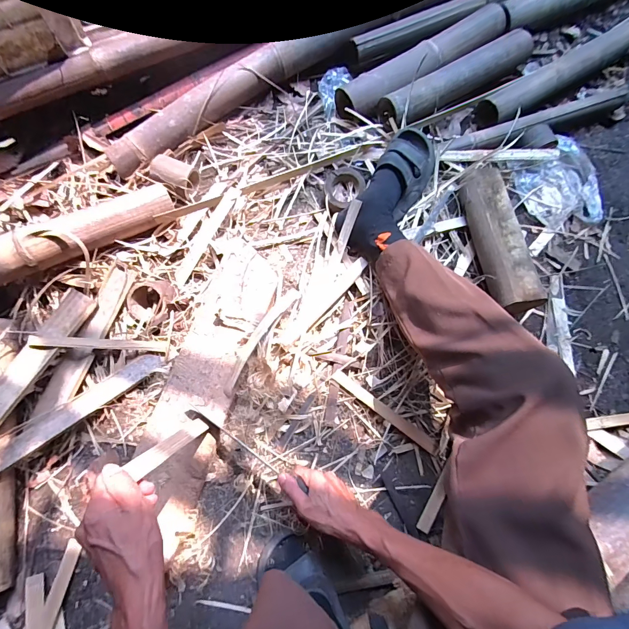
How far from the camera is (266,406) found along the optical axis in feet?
2.02

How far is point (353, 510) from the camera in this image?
0.47 metres

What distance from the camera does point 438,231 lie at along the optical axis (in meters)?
0.70

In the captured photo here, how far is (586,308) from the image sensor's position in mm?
692

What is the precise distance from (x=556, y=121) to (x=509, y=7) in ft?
1.00

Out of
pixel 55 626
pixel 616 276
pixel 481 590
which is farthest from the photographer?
pixel 616 276

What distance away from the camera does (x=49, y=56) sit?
0.69m

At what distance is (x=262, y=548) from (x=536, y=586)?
0.39 m

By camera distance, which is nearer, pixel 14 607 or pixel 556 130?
pixel 14 607

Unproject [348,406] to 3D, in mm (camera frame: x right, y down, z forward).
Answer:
(63, 168, 636)

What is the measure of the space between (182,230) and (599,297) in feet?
2.81

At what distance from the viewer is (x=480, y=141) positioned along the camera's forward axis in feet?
2.39

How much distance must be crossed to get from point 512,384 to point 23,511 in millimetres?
783

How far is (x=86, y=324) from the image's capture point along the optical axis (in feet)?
2.09

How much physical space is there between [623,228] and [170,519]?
1.04 m

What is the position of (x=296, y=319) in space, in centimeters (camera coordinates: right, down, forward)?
(-3.3, 0.9, 63.1)

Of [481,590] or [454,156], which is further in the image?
[454,156]

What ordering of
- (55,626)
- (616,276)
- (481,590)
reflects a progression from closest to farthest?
(481,590) < (55,626) < (616,276)

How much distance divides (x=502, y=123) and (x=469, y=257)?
335 millimetres

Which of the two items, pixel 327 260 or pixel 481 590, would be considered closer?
pixel 481 590

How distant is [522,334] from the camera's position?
42.3 cm

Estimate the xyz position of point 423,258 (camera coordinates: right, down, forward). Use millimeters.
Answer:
(172, -89, 546)

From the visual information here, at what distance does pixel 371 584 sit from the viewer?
1.852 feet
